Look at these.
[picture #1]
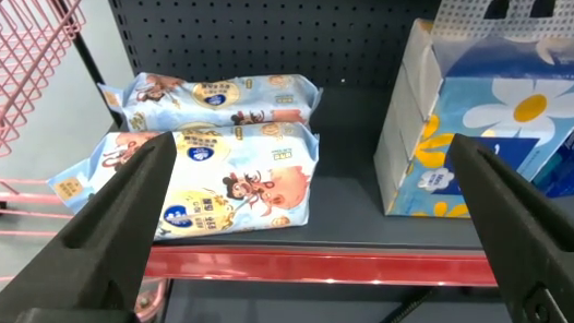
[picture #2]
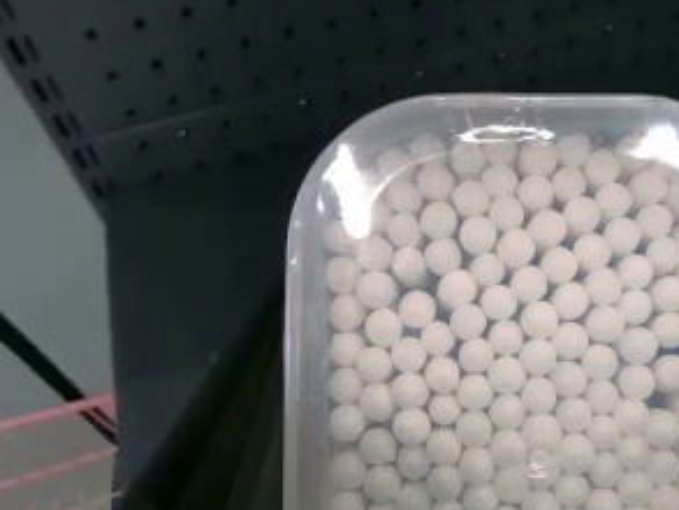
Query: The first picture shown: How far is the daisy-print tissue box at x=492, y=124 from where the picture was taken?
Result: 32.1 cm
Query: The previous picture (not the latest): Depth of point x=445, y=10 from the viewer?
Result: 29.6 cm
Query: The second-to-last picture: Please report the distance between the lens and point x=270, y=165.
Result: 34.3 cm
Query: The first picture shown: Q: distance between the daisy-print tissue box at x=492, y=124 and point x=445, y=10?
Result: 10.9 cm
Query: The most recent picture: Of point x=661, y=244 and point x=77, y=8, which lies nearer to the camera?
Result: point x=661, y=244
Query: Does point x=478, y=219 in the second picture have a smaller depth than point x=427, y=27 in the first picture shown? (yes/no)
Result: yes
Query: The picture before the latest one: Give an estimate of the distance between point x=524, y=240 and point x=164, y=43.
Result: 56.1 cm
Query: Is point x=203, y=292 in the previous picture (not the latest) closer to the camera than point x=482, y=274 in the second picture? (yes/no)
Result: no
